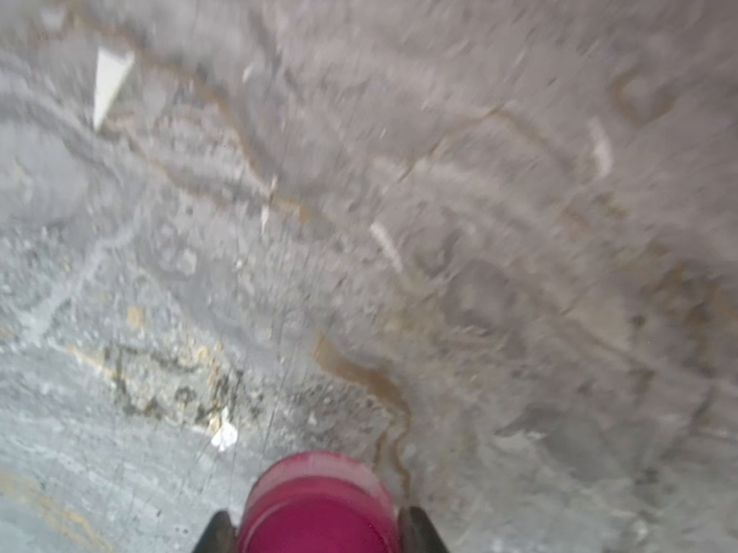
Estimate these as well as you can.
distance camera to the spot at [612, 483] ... 4.8 inches
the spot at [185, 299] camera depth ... 4.7 inches
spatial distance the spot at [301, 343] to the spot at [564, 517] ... 3.1 inches
